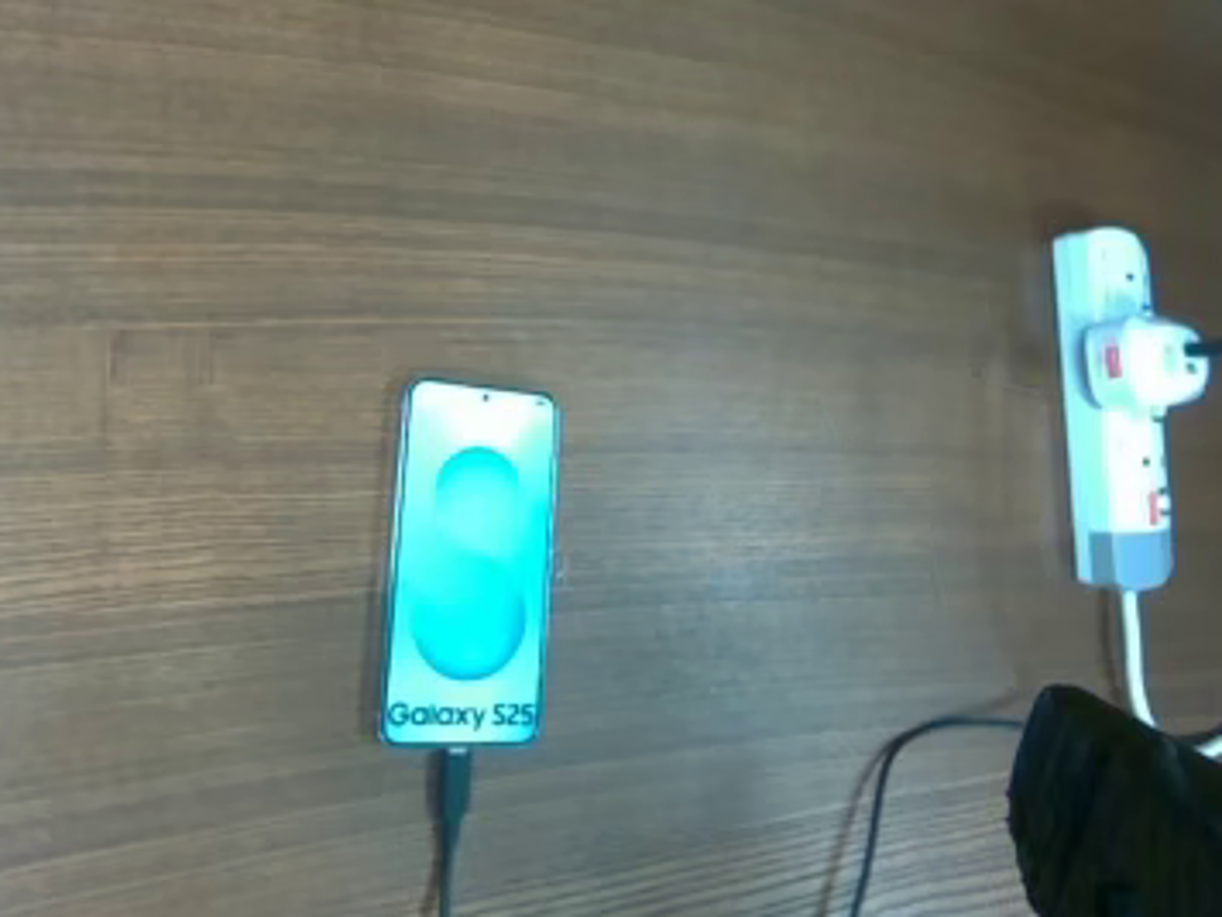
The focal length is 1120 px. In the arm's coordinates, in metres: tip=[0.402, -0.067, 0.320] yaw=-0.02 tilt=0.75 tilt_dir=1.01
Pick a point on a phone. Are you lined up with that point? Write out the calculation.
Phone: pixel (478, 431)
Going straight down, the gripper lands at: (78, 578)
Error right in the picture ≈ 0.153 m
Error up in the picture ≈ 0.060 m
Picture right, in the arm's axes = (cos(yaw), sin(yaw)) = (cos(-0.02), sin(-0.02)) = (1.000, -0.020)
Picture up, in the arm's axes = (-sin(yaw), cos(yaw)) = (0.020, 1.000)
Move = error right × picture right + error up × picture up = 0.153 × (1.000, -0.020) + 0.060 × (0.020, 1.000) = (0.154, 0.057) m
Target = tip + move = (0.402, -0.067) + (0.154, 0.057) = (0.556, -0.010) m
Distance to move = √(0.154² + 0.057²) = 0.164 m
Lined up (within 0.02 m)? 0.164 ≥ 0.02, so no
